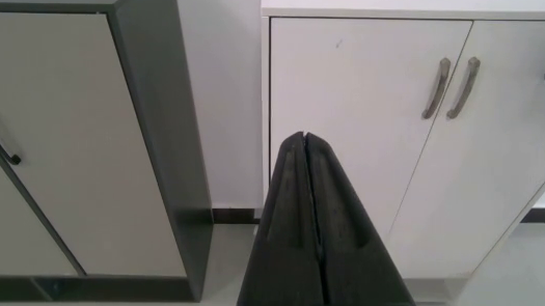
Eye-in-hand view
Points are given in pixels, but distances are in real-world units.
Kindly provide the distance between the spot at pixel x=304, y=124 and the spot at pixel x=158, y=11.
26.7 cm
Looking at this photo, what's the depth of the spot at pixel x=410, y=256?
66.3 cm
How far away from the viewer does the spot at pixel x=507, y=216 sit?
57.5 cm
From this vantage point, how far off is the spot at pixel x=403, y=184?
52.0 cm
Q: distance between the spot at pixel x=403, y=184 and the spot at pixel x=473, y=260?
30.0 cm
Find the distance between the spot at pixel x=163, y=25 and the camera.
51.4 cm
Which is nearest the camera out of the spot at pixel x=304, y=124 and the spot at pixel x=473, y=260?
The spot at pixel x=304, y=124
